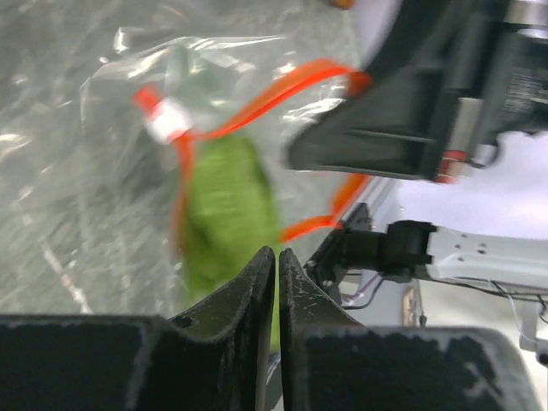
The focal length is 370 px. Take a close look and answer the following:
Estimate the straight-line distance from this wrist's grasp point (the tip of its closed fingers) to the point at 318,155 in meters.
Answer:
0.08

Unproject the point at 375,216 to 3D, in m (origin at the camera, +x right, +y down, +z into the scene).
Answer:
(0.204, 0.022, 0.734)

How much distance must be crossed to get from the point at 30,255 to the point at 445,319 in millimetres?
1242

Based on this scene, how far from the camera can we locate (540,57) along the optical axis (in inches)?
7.67

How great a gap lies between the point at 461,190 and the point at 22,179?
752mm

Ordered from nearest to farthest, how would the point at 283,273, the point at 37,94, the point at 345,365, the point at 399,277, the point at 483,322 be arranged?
the point at 345,365
the point at 283,273
the point at 37,94
the point at 399,277
the point at 483,322

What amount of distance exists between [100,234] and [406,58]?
249 mm

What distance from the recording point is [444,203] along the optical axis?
2.592 feet

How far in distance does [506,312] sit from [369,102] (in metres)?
1.14

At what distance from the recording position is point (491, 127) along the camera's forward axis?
208 mm

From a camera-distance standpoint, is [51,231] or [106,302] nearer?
[51,231]

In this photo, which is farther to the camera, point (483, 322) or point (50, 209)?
point (483, 322)

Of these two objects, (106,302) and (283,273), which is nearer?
(283,273)

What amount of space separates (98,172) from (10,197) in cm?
6.0

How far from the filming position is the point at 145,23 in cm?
31.7

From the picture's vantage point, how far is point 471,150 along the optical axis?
7.72 inches

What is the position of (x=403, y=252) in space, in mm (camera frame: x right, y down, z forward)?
(186, 67, 521)

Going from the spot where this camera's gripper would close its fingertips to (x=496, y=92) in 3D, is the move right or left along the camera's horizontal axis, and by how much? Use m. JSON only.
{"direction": "right", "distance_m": 0.111}

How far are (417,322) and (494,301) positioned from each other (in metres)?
0.29

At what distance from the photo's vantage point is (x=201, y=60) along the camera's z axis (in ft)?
1.21

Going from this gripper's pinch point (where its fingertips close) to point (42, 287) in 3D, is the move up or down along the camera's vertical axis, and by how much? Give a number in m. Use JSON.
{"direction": "down", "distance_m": 0.038}

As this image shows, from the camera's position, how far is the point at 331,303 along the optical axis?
0.09 metres

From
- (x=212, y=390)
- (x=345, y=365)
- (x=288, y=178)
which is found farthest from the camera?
(x=288, y=178)

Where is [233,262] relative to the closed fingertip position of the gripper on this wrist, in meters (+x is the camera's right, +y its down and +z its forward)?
(-0.024, 0.015, 0.068)

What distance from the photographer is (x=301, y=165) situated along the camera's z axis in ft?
0.68

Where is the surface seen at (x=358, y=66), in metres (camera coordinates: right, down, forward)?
(0.150, -0.247, 0.649)

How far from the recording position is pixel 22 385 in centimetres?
3.2
